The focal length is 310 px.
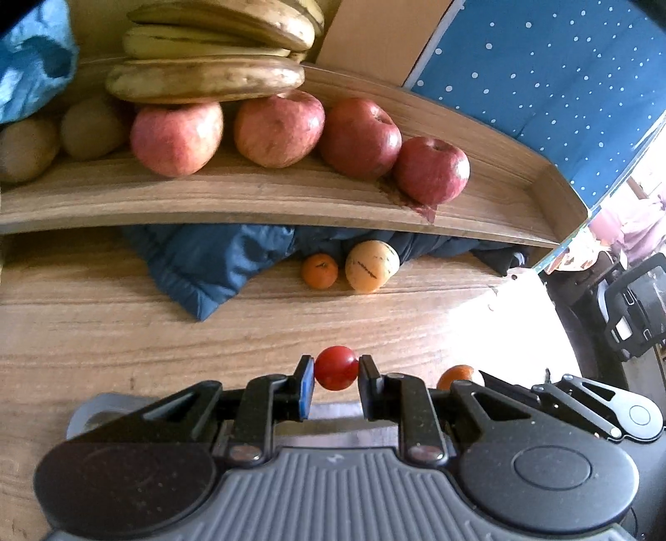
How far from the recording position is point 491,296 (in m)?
0.34

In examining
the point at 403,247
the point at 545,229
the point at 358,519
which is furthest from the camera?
the point at 545,229

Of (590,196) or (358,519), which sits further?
(590,196)

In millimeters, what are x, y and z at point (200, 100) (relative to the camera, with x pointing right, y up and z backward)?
(-77, 107, -140)

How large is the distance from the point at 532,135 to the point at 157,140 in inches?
17.17

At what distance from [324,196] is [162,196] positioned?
0.386 ft

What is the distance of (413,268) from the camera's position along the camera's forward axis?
0.32 m

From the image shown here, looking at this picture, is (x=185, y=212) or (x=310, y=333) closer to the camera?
(x=185, y=212)

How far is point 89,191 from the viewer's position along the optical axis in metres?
0.15

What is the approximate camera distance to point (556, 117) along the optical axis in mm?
285

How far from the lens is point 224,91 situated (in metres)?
0.14

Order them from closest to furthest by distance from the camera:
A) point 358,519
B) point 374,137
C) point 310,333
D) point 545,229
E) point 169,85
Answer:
point 358,519
point 169,85
point 374,137
point 310,333
point 545,229

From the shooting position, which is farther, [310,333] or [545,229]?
[545,229]

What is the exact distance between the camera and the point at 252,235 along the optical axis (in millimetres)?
207

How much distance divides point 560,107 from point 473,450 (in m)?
0.43

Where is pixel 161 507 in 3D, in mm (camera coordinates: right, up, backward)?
(-32, -40, -39)

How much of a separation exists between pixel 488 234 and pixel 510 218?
0.07m

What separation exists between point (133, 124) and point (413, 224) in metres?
0.23

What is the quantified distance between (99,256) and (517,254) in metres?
0.47

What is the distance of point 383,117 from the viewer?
0.22m

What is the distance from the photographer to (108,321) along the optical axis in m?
0.18

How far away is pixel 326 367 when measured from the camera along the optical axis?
0.440 feet

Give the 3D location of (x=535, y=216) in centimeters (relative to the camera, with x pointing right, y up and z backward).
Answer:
(29.0, 10.4, -37.0)
